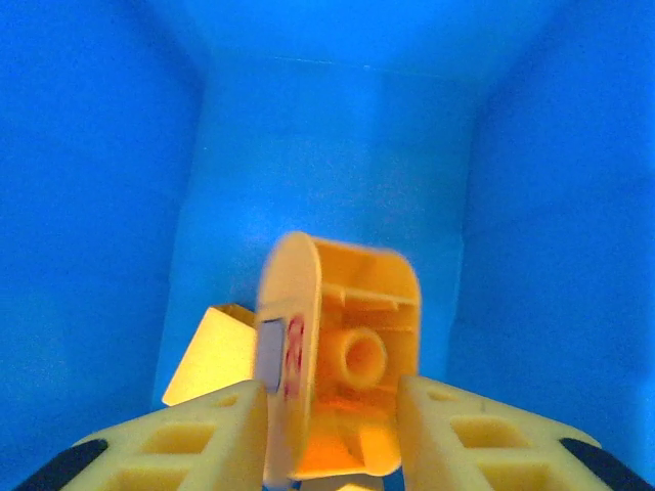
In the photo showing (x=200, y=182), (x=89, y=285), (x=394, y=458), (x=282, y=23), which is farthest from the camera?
(x=200, y=182)

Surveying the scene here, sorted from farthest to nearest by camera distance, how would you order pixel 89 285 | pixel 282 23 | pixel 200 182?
pixel 200 182 → pixel 282 23 → pixel 89 285

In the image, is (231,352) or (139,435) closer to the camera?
(139,435)

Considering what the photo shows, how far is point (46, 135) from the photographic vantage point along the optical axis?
0.329 feet

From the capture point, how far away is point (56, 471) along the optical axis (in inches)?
2.22

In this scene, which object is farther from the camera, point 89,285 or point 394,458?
point 89,285

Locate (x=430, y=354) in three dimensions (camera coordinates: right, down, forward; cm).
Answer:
(4.3, 4.6, 16.9)

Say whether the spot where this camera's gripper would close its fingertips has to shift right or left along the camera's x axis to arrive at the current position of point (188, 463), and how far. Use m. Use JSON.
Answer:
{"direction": "left", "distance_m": 0.022}

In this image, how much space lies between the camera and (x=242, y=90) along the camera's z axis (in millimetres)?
182

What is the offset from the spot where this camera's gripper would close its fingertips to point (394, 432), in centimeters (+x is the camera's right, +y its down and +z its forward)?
(1.5, 1.1, 0.6)

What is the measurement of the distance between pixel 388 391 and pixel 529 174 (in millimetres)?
77

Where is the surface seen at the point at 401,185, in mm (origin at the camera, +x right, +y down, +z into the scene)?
(32, -27, 177)

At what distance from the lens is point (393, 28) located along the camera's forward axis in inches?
5.78

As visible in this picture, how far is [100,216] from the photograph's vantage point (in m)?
0.126

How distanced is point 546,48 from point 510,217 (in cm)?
5.2

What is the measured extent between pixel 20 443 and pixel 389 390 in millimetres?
100

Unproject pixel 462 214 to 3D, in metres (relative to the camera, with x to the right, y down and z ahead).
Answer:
(0.058, -0.014, 0.174)

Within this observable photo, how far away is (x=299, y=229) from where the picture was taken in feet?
0.584

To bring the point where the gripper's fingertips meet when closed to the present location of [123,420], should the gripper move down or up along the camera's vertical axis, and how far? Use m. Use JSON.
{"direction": "down", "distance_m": 0.032}

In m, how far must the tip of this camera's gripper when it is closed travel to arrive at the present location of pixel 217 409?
0.029

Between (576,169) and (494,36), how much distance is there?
0.068 metres

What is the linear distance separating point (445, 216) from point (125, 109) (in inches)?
5.11

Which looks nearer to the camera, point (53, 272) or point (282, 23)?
point (53, 272)

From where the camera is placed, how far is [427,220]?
175 millimetres

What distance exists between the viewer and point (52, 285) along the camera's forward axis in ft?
0.361

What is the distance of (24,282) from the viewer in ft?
0.330

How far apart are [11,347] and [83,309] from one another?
0.025 meters
